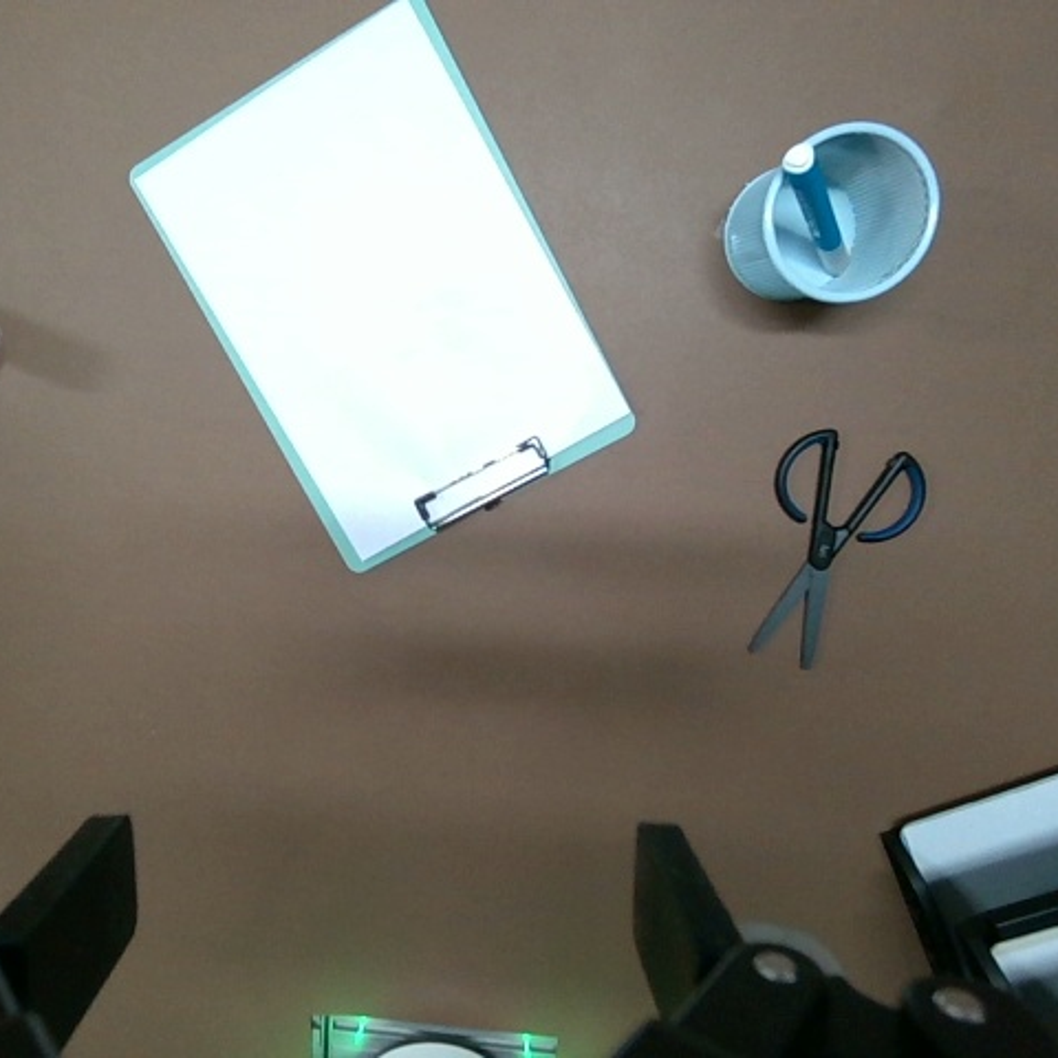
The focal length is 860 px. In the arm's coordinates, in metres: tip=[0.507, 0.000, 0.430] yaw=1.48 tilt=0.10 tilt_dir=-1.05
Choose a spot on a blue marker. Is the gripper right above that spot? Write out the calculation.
Blue marker: pixel (807, 181)
Going straight down, the gripper lands at: (479, 510)
Offset right in the image ≈ 0.173 m
Offset up in the image ≈ 0.186 m
Image right, in the arm's axes = (cos(yaw), sin(yaw)) = (cos(1.48), sin(1.48)) = (0.091, 0.996)
Image up, in the arm's axes = (-sin(yaw), cos(yaw)) = (-0.996, 0.091)
Move = offset right × image right + offset up × image up = 0.173 × (0.091, 0.996) + 0.186 × (-0.996, 0.091) = (-0.170, 0.189) m
Goal = tip + move = (0.507, 0.000) + (-0.170, 0.189) = (0.337, 0.189) m
Distance to move = √((-0.170)² + 0.189²) = 0.254 m
Lined up (within 0.02 m)? 0.254 ≥ 0.02, so no
